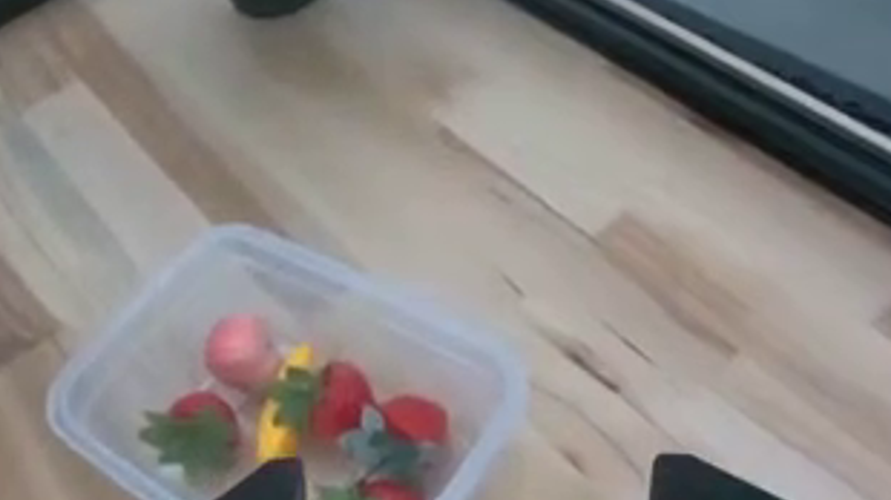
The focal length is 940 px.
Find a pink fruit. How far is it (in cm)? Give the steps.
Pixel: (237, 349)
Edge pixels: (242, 314), (242, 389)
Size in pixels = 389 - 314 = 75 px
Actual size ≈ 3.3 cm
Distance from the camera = focal length × actual size / size in pixels = 940 × 3.3 / 75 = 41.4 cm
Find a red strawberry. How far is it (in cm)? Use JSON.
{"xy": [398, 498], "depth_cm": 35.0}
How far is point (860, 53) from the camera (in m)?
1.78
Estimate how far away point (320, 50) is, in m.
0.57
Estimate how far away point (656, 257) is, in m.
0.43
